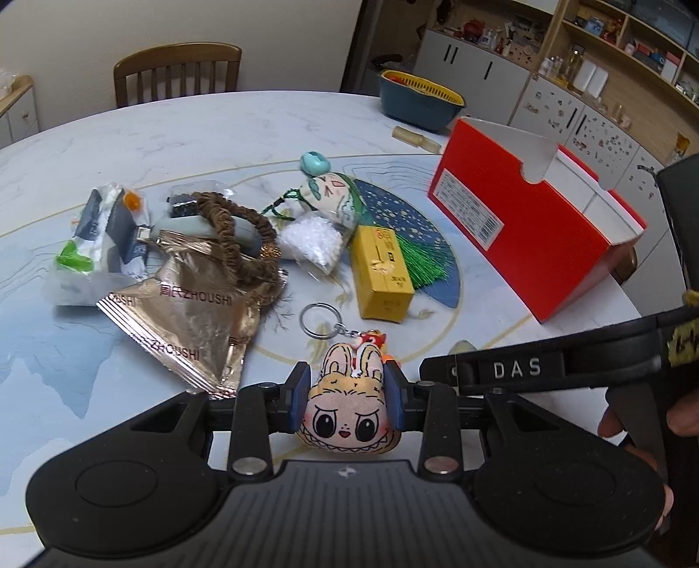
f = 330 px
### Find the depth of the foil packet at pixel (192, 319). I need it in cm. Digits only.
17.1

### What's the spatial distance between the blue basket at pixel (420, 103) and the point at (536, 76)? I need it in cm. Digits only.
177.3

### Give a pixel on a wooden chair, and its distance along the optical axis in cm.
(179, 54), 77.6cm

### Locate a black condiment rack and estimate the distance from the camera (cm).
Not in the image

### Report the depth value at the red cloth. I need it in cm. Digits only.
No red cloth visible

